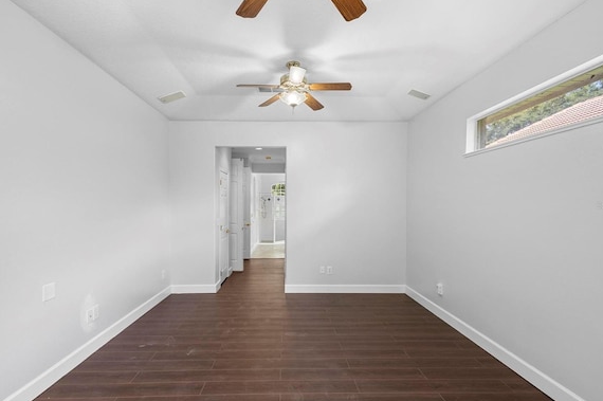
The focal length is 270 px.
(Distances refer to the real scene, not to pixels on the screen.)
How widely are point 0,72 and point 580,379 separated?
416cm

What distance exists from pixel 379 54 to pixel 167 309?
150 inches

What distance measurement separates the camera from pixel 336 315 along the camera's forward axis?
332 cm

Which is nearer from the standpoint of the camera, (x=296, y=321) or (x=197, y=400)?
(x=197, y=400)

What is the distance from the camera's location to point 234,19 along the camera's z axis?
6.90ft

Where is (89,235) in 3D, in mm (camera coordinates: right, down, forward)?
(-1915, 316, 2386)

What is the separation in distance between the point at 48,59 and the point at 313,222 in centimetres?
332

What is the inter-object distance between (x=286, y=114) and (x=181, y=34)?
6.04 feet

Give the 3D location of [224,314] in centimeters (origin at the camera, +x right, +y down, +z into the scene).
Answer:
(-95, 142, 329)

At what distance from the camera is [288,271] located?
13.6ft

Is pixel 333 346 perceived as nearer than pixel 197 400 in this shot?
No

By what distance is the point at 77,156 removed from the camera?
7.43 ft

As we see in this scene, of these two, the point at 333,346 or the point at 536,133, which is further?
the point at 333,346

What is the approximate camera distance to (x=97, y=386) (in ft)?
6.45

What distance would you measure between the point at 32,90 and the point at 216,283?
3.13 m

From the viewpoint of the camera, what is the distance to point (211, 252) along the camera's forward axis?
4090mm

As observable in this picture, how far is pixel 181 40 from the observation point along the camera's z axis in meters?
2.37

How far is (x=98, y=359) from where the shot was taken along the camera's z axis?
2.31m

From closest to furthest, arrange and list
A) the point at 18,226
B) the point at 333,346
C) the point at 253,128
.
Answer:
the point at 18,226, the point at 333,346, the point at 253,128

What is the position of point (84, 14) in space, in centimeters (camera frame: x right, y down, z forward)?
(-159, -135, 196)

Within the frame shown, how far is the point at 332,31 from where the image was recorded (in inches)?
88.9

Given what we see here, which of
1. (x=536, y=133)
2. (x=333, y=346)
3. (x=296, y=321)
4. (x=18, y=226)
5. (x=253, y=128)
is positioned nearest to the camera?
(x=18, y=226)

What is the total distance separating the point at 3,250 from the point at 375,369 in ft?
9.08
